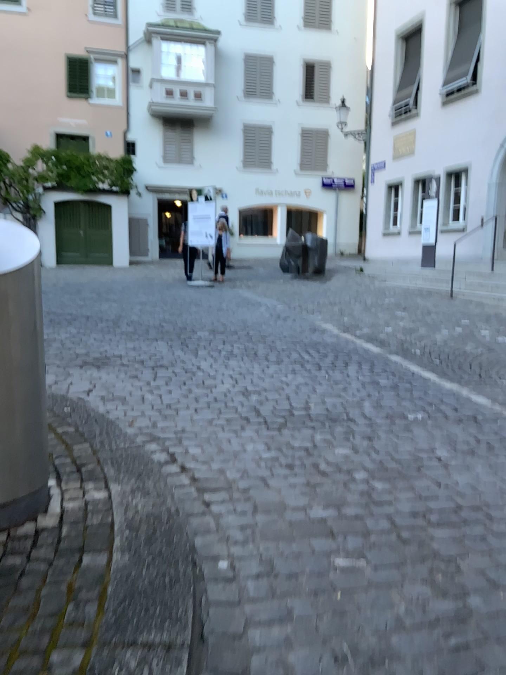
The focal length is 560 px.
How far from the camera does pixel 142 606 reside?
1.73m

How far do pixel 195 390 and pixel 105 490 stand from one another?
2.07m

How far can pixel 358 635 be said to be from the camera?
6.05 ft

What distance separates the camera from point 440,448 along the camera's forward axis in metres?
3.63

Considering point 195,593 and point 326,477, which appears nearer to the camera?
point 195,593

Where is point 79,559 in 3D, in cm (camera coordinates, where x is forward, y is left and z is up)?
(196, 61, -81)

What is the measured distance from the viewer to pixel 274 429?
3795mm

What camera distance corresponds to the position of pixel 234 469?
3102 mm

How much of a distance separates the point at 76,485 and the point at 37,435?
43 cm

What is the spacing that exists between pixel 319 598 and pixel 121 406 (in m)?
2.25

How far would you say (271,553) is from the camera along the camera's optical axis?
2.26 m

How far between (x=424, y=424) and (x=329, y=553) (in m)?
2.03

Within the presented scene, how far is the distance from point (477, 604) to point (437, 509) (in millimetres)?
731

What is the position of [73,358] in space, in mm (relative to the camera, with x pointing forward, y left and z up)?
(4969, 1591, -255)

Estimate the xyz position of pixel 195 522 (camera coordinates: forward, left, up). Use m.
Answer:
(2.45, 0.25, -0.85)

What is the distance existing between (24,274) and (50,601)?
3.75 feet

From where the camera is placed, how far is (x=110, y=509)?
2326 mm

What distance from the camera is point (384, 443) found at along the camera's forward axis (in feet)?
12.0

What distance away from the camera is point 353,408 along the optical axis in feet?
14.2
